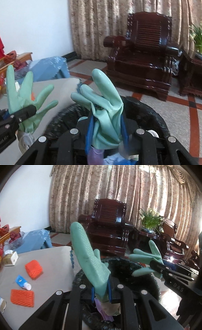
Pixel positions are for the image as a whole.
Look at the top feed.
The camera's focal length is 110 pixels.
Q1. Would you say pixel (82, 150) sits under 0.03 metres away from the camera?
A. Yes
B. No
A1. B.

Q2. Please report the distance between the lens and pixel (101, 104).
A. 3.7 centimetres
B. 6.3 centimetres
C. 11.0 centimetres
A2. C.

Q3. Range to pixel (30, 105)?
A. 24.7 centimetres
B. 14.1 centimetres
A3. B.

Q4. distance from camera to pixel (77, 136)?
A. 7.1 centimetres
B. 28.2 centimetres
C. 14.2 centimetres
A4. A.

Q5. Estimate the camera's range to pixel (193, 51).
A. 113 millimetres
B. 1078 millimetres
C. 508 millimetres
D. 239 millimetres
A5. B.

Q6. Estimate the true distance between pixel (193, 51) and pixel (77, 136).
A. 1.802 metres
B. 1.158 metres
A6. A.

